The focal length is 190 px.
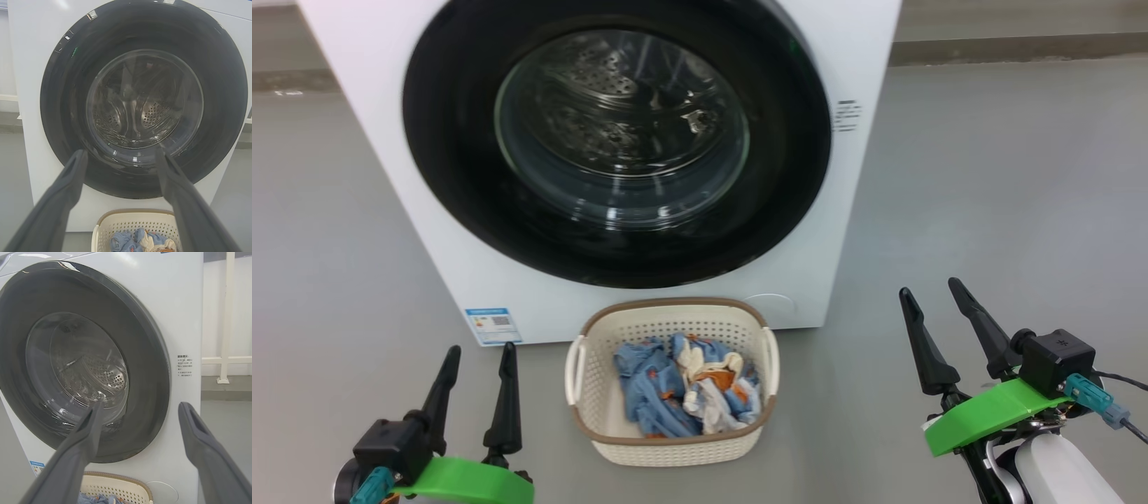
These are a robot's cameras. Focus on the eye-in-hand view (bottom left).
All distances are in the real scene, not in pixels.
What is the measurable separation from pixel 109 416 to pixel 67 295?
11.72 inches

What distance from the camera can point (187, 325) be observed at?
13.27 inches

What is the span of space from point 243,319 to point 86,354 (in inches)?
38.28

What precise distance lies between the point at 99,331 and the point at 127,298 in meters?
0.131

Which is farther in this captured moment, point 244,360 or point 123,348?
point 244,360

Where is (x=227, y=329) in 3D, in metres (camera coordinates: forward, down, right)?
(1.000, -0.263, 0.555)

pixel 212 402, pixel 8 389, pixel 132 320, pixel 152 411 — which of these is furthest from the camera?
pixel 212 402

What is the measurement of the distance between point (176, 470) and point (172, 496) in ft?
0.331

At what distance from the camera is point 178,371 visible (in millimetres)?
375

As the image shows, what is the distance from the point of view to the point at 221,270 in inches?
36.58

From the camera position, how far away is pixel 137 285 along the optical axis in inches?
13.34

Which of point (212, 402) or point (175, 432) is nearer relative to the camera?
point (175, 432)

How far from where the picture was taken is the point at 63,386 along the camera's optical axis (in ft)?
1.773

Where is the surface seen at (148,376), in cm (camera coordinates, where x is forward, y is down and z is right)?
(35.7, -0.2, 4.2)

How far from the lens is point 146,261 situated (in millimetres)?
320

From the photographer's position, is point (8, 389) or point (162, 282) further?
point (8, 389)

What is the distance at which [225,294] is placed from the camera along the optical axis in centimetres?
94.3

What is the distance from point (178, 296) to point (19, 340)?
382mm

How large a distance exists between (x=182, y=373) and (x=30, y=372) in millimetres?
393

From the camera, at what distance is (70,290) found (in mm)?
351

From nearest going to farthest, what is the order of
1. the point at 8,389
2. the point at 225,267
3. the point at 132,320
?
the point at 132,320, the point at 8,389, the point at 225,267

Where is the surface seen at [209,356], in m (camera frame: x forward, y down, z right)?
(1.113, -0.126, 0.503)

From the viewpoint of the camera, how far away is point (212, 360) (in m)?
1.074
